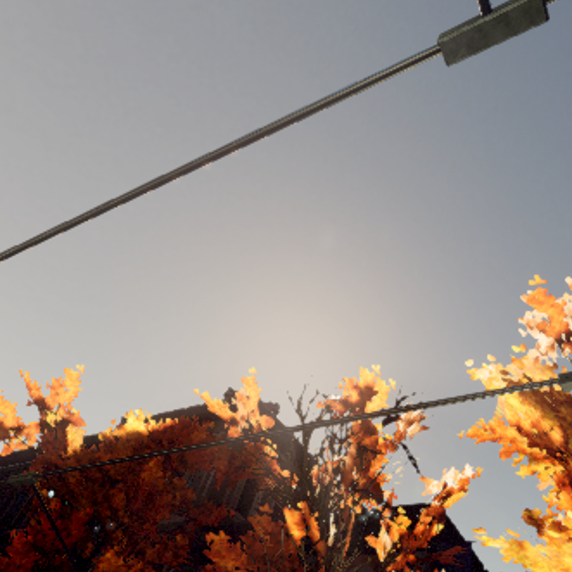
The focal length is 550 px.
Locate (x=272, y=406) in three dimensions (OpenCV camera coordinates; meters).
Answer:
(-0.40, 4.13, 18.40)

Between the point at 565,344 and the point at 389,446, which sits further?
the point at 389,446

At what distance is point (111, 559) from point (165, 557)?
1742 mm

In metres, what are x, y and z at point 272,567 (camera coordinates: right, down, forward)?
(-0.22, 4.22, 7.82)

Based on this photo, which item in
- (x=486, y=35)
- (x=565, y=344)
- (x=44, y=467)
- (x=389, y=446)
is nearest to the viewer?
(x=486, y=35)

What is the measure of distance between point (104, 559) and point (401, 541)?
4818mm

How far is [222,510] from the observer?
1229cm

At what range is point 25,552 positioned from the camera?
29.0 ft

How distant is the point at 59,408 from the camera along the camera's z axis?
38.9ft

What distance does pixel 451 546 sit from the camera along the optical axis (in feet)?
35.7

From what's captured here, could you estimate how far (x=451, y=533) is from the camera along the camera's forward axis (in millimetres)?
12078

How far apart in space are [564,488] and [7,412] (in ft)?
35.5

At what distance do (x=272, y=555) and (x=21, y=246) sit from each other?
6.94m

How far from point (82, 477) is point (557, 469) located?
939 cm

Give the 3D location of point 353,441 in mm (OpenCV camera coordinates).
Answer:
(1156, 2672, 9068)

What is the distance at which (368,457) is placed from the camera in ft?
29.8

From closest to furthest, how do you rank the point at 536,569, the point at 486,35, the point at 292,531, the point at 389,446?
the point at 486,35 < the point at 536,569 < the point at 292,531 < the point at 389,446

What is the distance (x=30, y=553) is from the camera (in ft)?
29.2

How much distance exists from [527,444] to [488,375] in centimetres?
184

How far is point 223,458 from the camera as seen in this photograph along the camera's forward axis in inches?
418

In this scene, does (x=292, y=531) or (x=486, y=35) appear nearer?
(x=486, y=35)

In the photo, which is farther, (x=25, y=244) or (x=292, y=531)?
(x=292, y=531)

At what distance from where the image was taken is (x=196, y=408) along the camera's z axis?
19.2 metres
